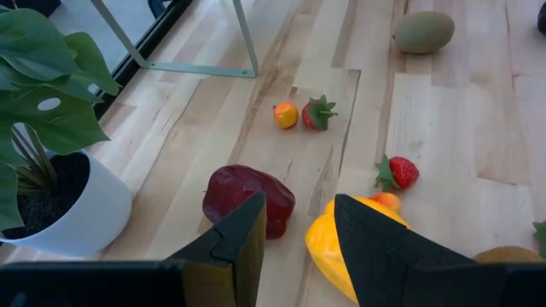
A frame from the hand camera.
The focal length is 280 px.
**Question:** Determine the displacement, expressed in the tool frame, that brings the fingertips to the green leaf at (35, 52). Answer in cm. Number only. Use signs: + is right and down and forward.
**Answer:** -16.0, -5.8, 8.5

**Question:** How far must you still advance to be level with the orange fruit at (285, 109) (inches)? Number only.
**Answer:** 9.0

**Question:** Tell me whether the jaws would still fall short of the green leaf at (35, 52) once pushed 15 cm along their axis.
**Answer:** no

